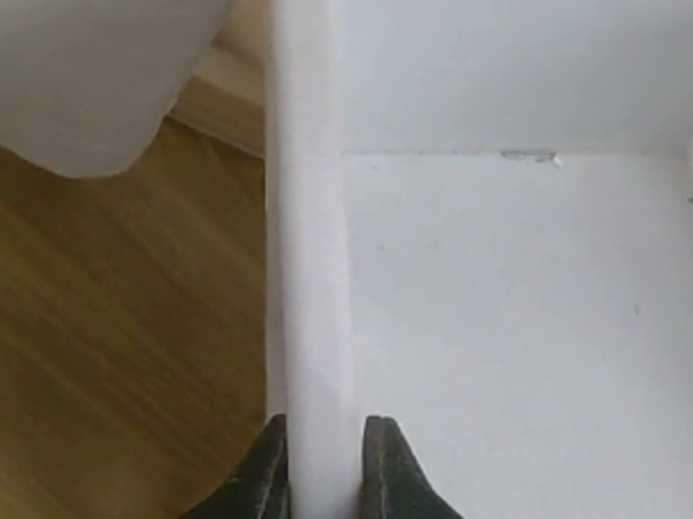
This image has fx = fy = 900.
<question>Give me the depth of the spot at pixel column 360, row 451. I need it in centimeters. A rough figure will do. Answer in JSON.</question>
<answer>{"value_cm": 12}</answer>
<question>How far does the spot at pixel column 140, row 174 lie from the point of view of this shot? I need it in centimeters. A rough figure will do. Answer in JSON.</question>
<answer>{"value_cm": 40}</answer>
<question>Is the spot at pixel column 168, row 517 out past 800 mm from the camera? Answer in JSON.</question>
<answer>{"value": false}</answer>
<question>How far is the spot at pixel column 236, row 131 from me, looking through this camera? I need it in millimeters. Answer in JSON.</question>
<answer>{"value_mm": 402}</answer>
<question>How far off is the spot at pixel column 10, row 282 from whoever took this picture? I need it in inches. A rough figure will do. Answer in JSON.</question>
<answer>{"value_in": 14}</answer>
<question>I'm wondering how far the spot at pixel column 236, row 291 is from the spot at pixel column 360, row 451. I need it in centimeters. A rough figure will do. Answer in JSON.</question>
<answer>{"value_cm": 30}</answer>
